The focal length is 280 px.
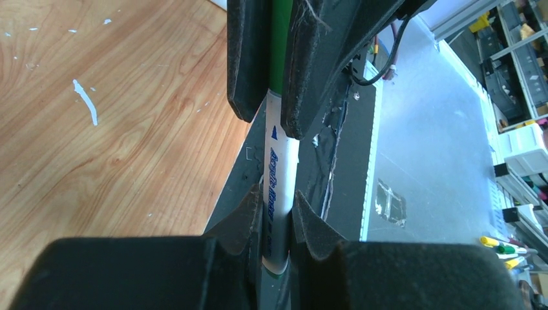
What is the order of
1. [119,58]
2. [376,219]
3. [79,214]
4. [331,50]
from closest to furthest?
[331,50], [79,214], [119,58], [376,219]

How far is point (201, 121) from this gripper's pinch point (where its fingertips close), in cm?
11.1

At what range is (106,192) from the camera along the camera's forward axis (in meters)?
0.172

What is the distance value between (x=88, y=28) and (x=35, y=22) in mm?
29

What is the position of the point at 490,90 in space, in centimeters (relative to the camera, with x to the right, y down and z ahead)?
(314.6, -100.8, 409.5)

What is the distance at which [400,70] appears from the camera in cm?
49.0

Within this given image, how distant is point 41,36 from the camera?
0.588 ft

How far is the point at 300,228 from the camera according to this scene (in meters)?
0.089

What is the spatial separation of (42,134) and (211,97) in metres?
0.119

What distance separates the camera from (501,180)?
599 mm

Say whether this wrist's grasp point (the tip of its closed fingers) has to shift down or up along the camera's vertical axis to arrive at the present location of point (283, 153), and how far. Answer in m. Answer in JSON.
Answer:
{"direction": "up", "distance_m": 0.020}

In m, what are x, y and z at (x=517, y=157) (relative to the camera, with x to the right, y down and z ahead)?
(2.660, 0.000, 3.068)

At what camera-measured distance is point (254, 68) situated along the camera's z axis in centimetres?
8.0

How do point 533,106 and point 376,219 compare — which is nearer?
point 376,219

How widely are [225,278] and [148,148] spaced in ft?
0.571

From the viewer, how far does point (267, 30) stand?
0.078 m

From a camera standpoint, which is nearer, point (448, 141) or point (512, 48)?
point (448, 141)

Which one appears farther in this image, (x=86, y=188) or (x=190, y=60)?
(x=190, y=60)

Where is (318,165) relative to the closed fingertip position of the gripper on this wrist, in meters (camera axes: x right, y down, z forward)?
(0.042, -0.010, 0.140)

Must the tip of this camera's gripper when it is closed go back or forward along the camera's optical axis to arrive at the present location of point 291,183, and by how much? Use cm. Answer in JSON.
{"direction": "back", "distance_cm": 4.2}

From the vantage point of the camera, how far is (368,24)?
9.0cm

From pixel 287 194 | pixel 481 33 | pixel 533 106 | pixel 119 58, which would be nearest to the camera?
pixel 287 194

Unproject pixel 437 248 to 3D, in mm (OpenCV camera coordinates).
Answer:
(20, 11, 34)

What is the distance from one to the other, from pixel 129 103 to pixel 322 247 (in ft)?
0.602

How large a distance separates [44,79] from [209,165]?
0.382ft

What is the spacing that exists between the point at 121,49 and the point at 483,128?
763 millimetres

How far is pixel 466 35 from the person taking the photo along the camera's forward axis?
467.3cm
